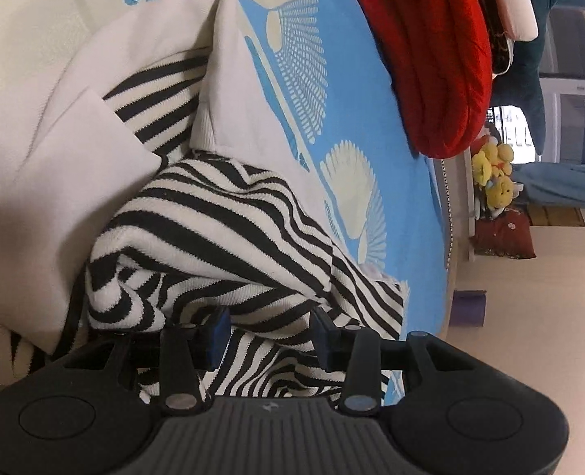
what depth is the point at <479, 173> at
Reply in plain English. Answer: It's 115.7 cm away.
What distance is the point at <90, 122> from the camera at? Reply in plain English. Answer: Maybe 11.0 cm.
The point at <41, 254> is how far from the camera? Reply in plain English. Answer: Close to 9.3 cm.
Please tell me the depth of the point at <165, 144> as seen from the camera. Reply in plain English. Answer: Somewhere near 15.3 cm.
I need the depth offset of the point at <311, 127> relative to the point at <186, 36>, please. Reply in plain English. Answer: About 13.5 cm.
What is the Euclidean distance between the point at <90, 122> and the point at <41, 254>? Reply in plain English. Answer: About 6.3 cm apart.
